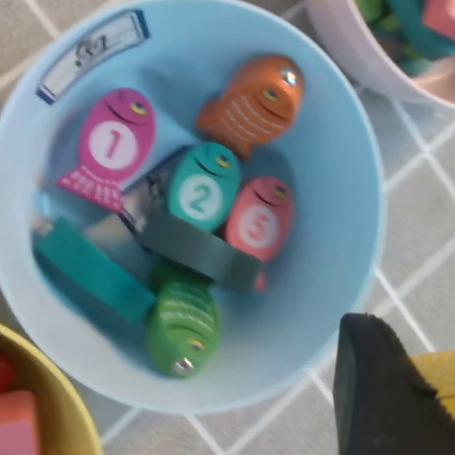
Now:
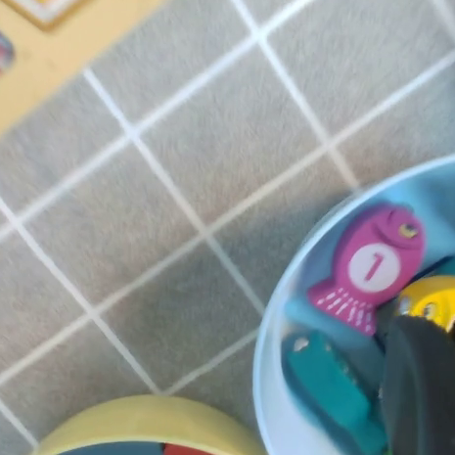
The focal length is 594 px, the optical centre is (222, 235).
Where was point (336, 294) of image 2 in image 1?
[79, 171]
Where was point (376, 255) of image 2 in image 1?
[113, 132]
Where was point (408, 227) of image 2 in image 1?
[138, 105]
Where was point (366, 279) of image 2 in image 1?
[107, 156]
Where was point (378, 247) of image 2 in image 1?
[113, 124]
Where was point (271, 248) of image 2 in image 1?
hidden
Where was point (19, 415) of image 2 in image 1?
out of view
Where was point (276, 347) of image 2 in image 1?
[23, 228]
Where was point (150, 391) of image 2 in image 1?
out of view
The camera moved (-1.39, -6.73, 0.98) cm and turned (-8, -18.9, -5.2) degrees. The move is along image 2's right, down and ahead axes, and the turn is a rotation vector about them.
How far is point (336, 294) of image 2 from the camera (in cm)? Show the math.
Match in image 1: (79, 171)
Lens distortion: small
With the camera's turn undone = (79, 171) rotated by (8, 18.9, 5.2) degrees = (287, 83)
Disparity in y = 83 - 294 = -211 px
Pixels from centre = 83 - 235 = -152 px
Depth = (focal length * move down - pixels from centre * move ahead) / disparity = (594 * (-6.73) - (-152) * 0.98) / (-211) = (-3997.62 - (-148.96)) / (-211) = -3848.66 / (-211) = 18.2 cm
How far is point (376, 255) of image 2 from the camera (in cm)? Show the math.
Match in image 1: (113, 132)
Lens distortion: small
With the camera's turn undone = (113, 132) rotated by (8, 18.9, 5.2) degrees = (325, 43)
Disparity in y = 43 - 255 = -212 px
Pixels from centre = 43 - 235 = -192 px
Depth = (focal length * move down - pixels from centre * move ahead) / disparity = (594 * (-6.73) - (-192) * 0.98) / (-212) = (-3997.62 - (-188.16)) / (-212) = -3809.46 / (-212) = 18.0 cm
